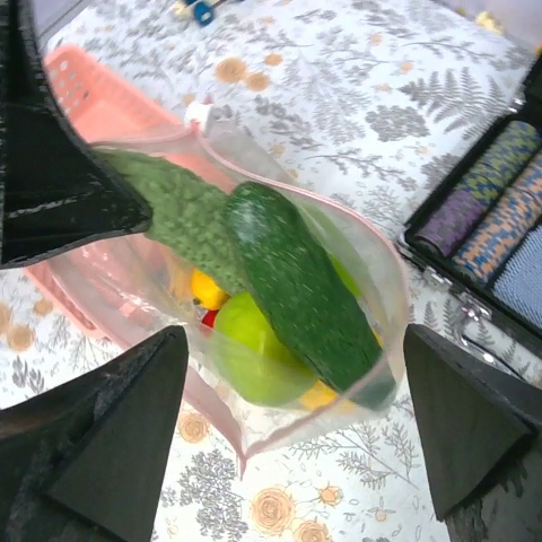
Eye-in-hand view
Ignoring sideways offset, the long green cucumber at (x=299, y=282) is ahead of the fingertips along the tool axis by 6 centimeters.
